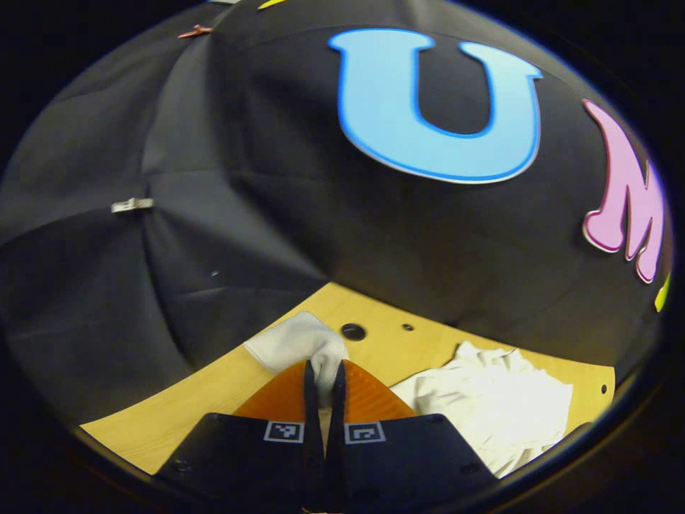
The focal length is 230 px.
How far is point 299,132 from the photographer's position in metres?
0.346

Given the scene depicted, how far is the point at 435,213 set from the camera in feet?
1.068

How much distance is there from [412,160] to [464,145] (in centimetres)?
8.0

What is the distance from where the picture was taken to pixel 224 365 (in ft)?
0.957

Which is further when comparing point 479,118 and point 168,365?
point 168,365

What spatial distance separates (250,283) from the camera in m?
0.550

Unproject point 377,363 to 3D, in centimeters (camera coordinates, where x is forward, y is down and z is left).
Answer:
(34.9, 20.6, -6.2)

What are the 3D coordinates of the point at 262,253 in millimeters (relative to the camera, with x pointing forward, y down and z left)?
(527, -10, 192)

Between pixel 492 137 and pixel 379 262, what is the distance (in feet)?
1.051

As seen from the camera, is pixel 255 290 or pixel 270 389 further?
pixel 255 290

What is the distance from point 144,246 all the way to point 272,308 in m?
0.401

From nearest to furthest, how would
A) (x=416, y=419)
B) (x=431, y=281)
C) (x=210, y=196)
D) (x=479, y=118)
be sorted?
(x=416, y=419) < (x=479, y=118) < (x=431, y=281) < (x=210, y=196)

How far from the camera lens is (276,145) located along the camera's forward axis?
0.379 meters

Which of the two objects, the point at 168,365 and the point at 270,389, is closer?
the point at 270,389

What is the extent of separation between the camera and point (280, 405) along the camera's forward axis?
0.080 meters

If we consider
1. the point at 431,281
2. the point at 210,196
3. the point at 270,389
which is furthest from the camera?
the point at 210,196

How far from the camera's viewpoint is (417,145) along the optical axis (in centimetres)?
26.6

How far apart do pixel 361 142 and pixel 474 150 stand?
6.41 inches

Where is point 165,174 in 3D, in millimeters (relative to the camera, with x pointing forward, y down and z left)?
(402, -238, 431)

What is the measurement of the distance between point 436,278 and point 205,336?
2.030ft

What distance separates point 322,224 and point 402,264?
17.8cm

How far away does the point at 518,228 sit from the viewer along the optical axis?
266 millimetres

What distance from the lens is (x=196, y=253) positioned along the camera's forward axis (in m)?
0.491
